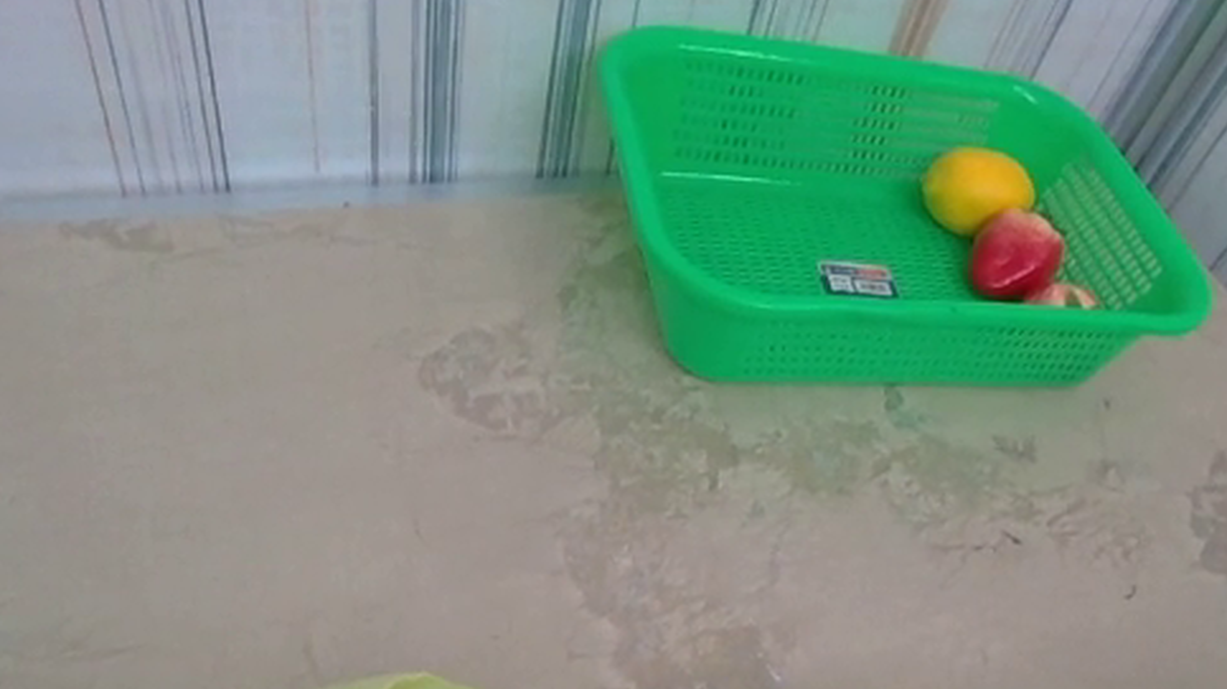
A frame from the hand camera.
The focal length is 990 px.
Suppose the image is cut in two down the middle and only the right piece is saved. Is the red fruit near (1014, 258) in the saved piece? Yes
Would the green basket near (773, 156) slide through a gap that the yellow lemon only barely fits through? No
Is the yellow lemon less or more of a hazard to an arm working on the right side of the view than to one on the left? More
